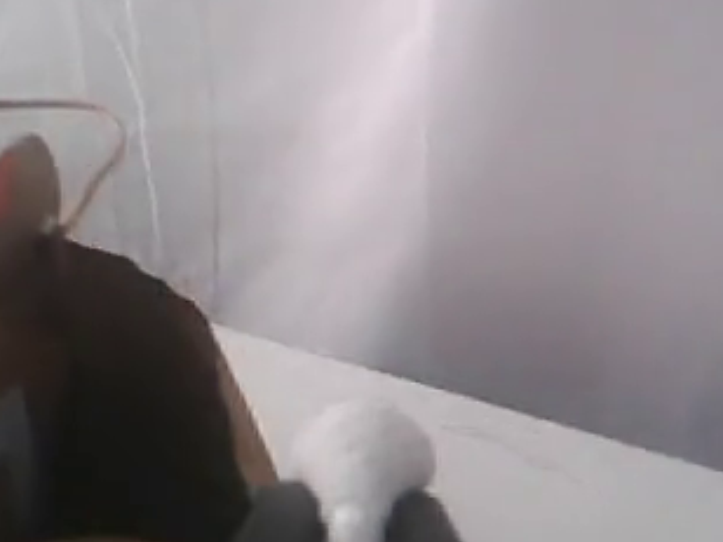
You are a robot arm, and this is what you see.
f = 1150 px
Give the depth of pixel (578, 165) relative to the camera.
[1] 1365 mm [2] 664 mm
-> [2]
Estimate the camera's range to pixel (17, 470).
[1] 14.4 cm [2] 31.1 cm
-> [2]
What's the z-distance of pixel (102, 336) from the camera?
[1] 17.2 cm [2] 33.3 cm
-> [2]
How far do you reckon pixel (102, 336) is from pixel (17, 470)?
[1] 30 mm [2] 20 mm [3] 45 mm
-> [3]
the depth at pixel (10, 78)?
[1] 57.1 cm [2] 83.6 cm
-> [2]
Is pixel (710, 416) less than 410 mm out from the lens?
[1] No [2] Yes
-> [1]
